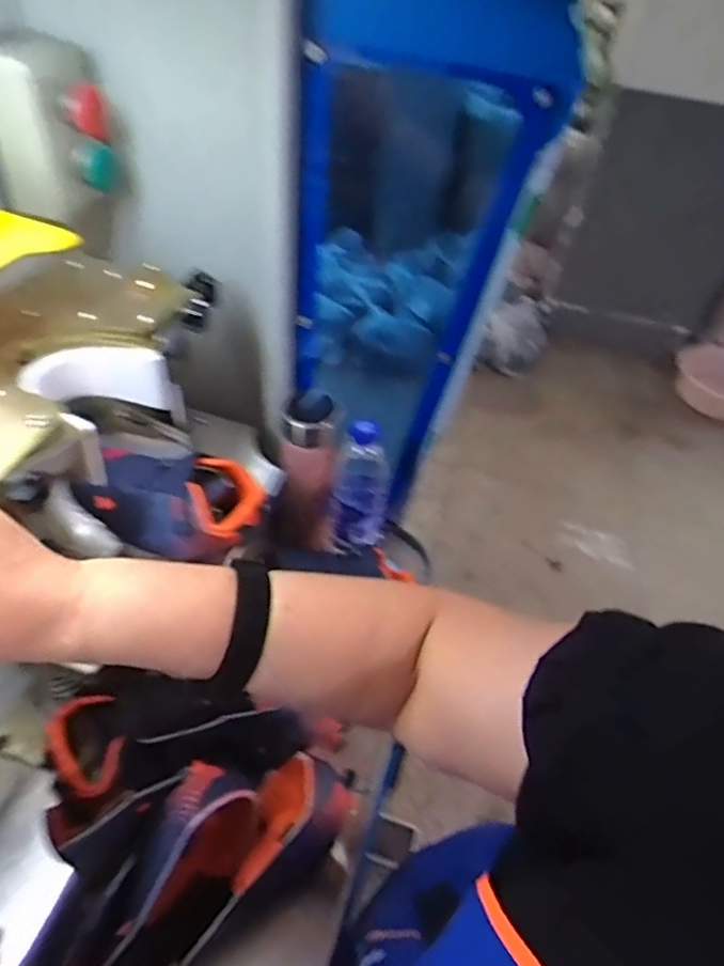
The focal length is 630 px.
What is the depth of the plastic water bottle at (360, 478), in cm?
73.4
